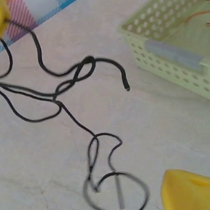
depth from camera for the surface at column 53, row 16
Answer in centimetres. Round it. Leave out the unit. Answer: 66
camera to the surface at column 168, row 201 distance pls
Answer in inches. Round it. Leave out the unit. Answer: 4
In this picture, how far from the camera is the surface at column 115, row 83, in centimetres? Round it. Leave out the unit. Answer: 43
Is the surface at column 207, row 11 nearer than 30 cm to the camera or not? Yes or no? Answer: No
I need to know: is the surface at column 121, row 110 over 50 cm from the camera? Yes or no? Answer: No
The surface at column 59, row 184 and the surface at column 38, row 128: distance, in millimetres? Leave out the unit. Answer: 112
